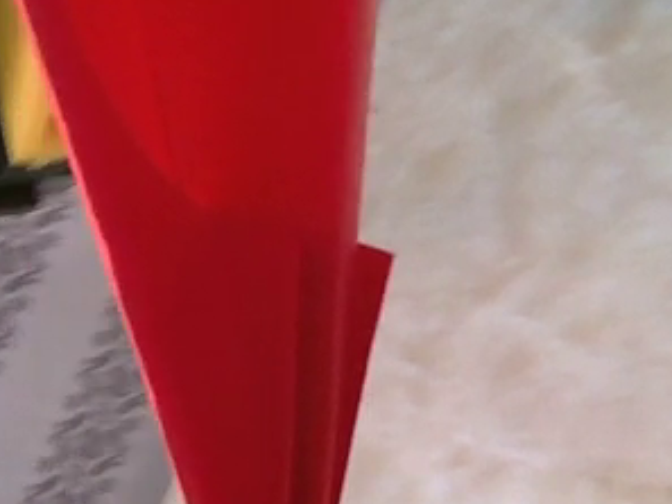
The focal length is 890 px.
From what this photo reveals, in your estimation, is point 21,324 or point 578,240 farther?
point 21,324

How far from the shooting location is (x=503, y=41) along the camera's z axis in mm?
574

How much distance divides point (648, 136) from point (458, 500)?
187 mm

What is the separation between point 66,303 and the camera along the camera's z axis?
0.72 meters

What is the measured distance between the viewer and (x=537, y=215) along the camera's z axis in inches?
18.09

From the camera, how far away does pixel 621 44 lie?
18.26 inches

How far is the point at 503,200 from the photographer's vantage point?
49.2 centimetres

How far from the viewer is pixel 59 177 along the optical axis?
0.17m

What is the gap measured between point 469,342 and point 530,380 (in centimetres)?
5.8

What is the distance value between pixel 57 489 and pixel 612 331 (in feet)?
1.70

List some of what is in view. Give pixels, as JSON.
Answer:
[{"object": "paper plane", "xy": [218, 109]}]

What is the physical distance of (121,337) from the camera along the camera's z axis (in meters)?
0.74

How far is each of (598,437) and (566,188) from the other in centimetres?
14.1

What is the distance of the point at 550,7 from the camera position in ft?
1.78

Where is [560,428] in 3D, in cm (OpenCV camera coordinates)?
(9.4, 7.5, 37.6)

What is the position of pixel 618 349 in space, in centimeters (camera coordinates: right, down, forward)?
(11.6, 4.0, 37.0)

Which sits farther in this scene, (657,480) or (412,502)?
(412,502)

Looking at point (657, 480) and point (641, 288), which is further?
point (641, 288)
